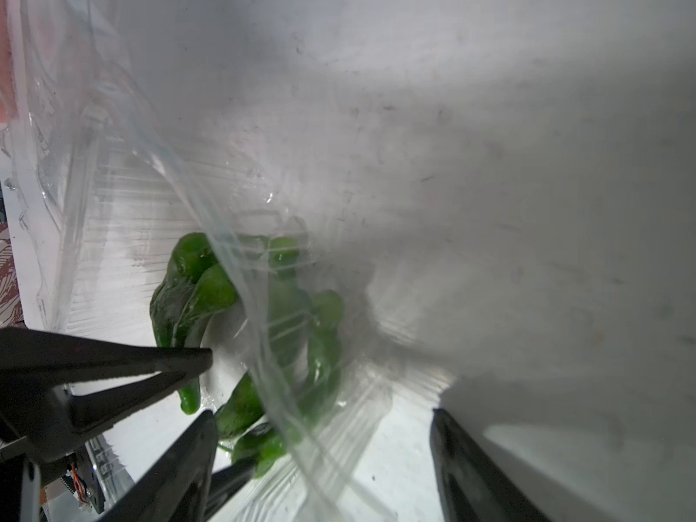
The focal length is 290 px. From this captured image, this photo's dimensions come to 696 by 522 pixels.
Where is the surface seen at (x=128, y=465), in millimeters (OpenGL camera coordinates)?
(-221, -192, -277)

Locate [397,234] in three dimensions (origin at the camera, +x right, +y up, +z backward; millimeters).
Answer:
(15, 8, -94)

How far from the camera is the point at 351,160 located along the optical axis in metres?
0.097

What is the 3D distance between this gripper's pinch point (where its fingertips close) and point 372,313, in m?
0.038

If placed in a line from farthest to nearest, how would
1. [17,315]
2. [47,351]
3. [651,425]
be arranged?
[17,315] > [47,351] > [651,425]

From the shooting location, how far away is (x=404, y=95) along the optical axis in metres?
0.085

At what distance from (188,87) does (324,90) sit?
0.271 feet

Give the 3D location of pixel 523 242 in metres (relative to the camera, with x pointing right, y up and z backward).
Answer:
(0.044, 0.004, -0.078)

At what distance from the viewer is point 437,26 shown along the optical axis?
7.8 cm

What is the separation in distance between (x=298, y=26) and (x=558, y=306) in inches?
4.42

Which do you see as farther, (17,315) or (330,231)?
(17,315)

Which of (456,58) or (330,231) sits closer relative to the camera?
(456,58)

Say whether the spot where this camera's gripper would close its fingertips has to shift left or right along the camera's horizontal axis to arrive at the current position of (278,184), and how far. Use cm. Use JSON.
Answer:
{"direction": "left", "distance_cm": 2.1}

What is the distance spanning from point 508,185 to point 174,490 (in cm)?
10.6

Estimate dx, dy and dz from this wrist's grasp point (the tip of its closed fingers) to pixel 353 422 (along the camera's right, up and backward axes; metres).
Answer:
(0.009, -0.009, -0.020)

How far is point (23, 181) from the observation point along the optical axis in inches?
13.10

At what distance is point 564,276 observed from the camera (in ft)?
0.248

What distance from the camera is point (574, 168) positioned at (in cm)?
7.1

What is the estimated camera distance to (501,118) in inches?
2.97

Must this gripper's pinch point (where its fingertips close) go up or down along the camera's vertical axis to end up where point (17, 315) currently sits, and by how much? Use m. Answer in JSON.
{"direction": "down", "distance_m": 0.046}

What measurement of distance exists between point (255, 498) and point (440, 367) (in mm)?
133

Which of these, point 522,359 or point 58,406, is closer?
point 522,359

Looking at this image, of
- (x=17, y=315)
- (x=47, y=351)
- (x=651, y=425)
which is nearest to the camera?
(x=651, y=425)

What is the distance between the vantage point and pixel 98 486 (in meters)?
0.322

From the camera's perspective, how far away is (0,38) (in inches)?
10.90

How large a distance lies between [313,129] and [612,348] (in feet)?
0.330
